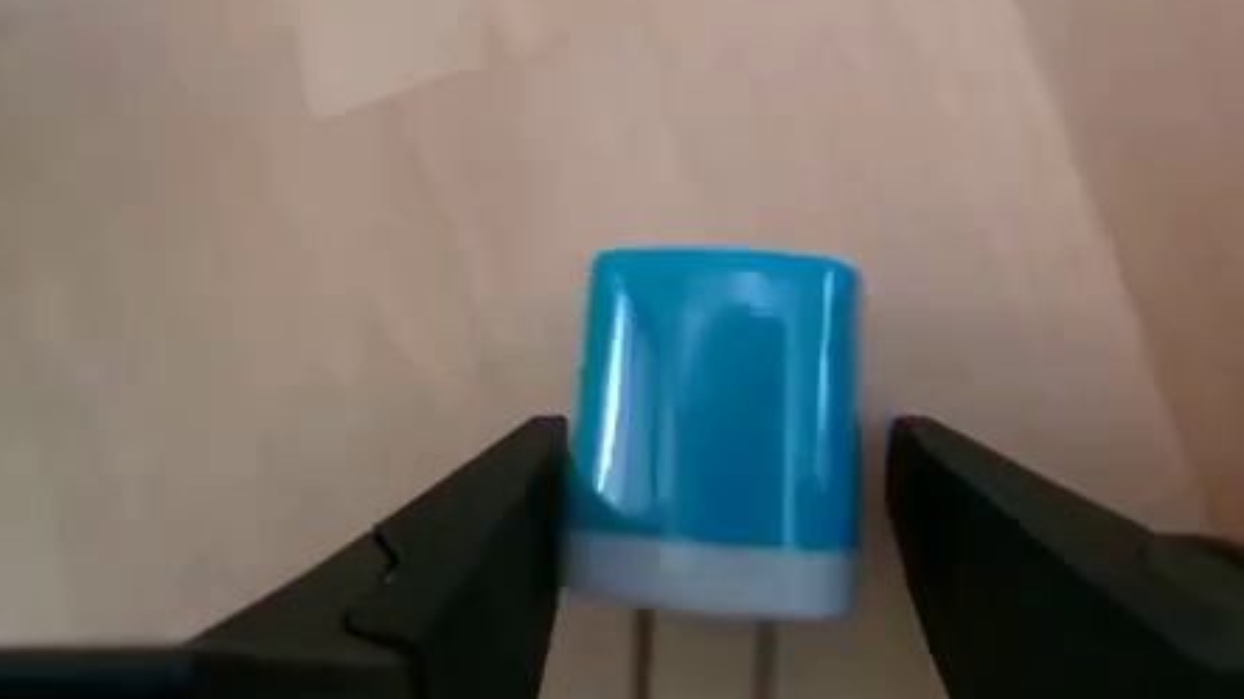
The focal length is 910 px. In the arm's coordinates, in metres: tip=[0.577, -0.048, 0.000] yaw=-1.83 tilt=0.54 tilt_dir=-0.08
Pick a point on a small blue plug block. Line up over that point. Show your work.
Small blue plug block: at (717, 402)
Spot straight below the gripper: (744, 453)
Error right in the picture ≈ -0.002 m
Error up in the picture ≈ 0.005 m
Picture right, in the arm's axes = (cos(yaw), sin(yaw)) = (cos(-1.83), sin(-1.83)) = (-0.256, -0.967)
Picture up, in the arm's axes = (-sin(yaw), cos(yaw)) = (0.967, -0.256)
Move = error right × picture right + error up × picture up = -0.002 × (-0.256, -0.967) + 0.005 × (0.967, -0.256) = (0.005, 0.001) m
Target = tip + move = (0.577, -0.048) + (0.005, 0.001) = (0.582, -0.047) m
Distance to move = √(0.005² + 0.001²) = 0.005 m
Lined up before the move (within 0.02 m)? 0.005 < 0.02, so yes
